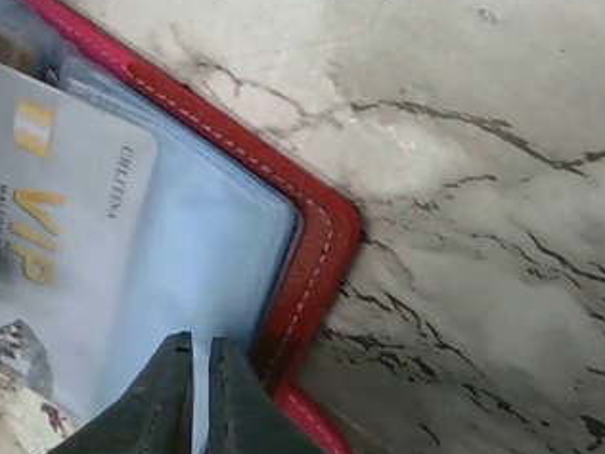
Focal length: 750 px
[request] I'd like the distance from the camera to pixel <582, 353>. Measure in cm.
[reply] 11.4 centimeters, roughly.
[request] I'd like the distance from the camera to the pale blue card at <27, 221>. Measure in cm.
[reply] 16.4 centimeters, roughly.
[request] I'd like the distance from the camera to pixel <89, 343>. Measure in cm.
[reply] 17.3 centimeters, roughly.
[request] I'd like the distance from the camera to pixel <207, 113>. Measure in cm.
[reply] 14.2 centimeters, roughly.
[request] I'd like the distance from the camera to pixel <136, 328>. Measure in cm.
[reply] 16.2 centimeters, roughly.
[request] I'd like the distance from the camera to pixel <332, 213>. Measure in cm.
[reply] 13.1 centimeters, roughly.
